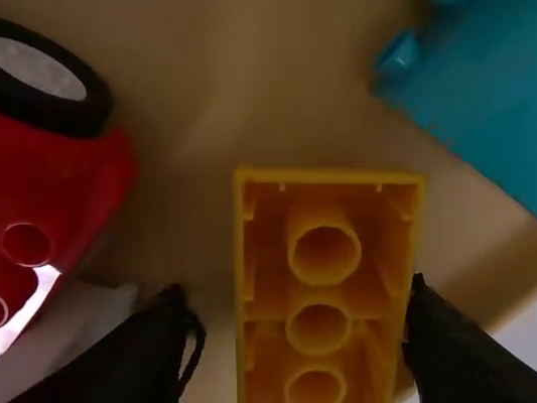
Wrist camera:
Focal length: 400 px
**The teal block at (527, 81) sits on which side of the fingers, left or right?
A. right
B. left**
A

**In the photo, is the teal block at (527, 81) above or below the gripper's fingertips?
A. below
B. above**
B

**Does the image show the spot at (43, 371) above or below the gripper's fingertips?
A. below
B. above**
A

